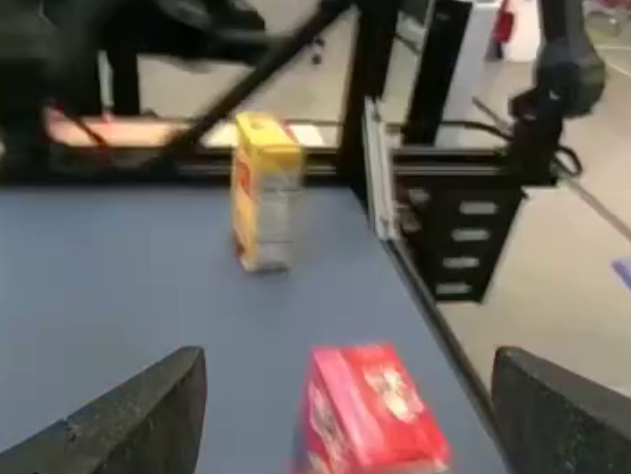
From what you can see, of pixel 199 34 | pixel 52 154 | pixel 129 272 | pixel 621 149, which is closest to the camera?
pixel 199 34

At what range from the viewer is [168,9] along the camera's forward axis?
11.02 inches

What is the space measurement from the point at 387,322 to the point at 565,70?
0.382m

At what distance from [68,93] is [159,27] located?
1.303 feet

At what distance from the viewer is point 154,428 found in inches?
3.01

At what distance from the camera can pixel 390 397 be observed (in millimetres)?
259

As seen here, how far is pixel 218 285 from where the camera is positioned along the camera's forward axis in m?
0.499

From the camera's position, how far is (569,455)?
8.0 cm

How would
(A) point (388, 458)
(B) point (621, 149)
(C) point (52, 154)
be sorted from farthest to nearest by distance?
(B) point (621, 149)
(C) point (52, 154)
(A) point (388, 458)

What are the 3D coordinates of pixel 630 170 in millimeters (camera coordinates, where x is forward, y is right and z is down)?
(2947, 1570, -326)

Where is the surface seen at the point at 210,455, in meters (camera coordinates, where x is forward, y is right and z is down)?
(0.360, -0.067, 0.139)

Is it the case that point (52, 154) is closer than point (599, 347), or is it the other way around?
point (52, 154)

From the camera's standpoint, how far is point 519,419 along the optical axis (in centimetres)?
9.5

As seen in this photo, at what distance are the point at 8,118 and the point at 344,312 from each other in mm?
381

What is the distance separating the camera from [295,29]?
58.4cm

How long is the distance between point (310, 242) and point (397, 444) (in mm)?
347

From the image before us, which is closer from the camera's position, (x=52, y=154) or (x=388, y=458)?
(x=388, y=458)

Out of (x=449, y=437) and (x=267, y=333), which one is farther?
(x=267, y=333)

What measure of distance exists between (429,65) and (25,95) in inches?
42.51

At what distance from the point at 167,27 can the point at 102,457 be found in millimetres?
268

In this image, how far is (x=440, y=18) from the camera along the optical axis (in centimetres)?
138.8

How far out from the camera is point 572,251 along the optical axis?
2213 mm

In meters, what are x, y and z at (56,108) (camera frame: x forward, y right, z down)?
(0.624, -0.280, -0.139)
